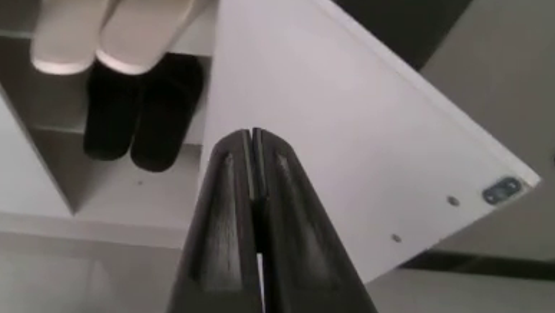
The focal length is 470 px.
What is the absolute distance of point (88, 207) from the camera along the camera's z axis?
913mm

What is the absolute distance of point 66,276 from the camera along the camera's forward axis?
996 mm

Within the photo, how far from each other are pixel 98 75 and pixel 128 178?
256mm

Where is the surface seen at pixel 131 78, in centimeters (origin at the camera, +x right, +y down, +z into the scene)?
(-25.2, -13.4, 77.7)

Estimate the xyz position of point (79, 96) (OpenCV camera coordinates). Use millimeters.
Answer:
(-349, -105, 786)

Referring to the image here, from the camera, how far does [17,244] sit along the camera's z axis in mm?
1006

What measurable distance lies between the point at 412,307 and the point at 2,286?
0.951 meters

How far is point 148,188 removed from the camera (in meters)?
0.947

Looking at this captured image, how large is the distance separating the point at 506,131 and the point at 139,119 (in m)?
0.526

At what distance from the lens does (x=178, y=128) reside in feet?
2.536

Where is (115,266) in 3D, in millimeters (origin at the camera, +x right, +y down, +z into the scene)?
(-372, 251, 1022)

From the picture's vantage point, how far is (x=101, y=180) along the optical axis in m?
0.939

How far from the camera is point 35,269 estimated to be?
987 millimetres

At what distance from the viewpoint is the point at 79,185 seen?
92.7 centimetres

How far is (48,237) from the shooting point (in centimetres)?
102.9
